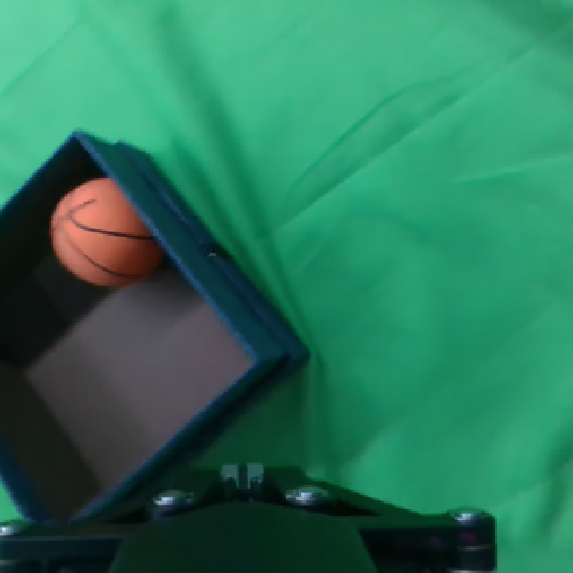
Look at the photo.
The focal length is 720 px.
I'm about to grab the orange basketball. How wide is it? A rough figure will do. Spell it out.
Answer:
Five centimetres
Need depth of the box from the camera. A rough figure will do. Spell it out.
Answer:
Forty-three centimetres
Could you work out the distance between the box at (94, 376) and the orange basketball at (109, 252)? A rough figure will do. Spell it out.
Answer:
Ten centimetres
Could you estimate how far the orange basketball is from the camera? A rough figure will do. Spell it out.
Answer:
Thirty-seven centimetres
